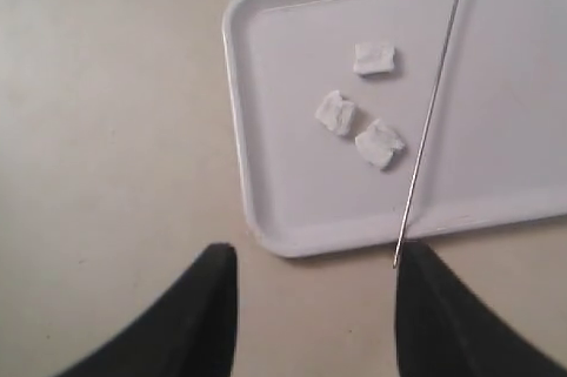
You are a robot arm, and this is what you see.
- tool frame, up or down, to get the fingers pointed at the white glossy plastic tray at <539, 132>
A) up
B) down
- B)
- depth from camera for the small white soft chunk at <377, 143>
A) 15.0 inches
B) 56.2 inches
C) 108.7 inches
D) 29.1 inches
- A)
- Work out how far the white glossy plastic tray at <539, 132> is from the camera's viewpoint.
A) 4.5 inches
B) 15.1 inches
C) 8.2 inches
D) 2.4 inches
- B)
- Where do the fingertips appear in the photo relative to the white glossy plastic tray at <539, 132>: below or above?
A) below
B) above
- A)
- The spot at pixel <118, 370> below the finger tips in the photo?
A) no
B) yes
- B)
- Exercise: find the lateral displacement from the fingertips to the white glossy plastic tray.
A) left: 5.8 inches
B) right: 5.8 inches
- B)
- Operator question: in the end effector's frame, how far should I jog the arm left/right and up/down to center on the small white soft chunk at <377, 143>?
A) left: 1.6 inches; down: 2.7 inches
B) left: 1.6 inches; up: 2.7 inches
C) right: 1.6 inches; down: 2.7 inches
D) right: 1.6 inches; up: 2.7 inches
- C)
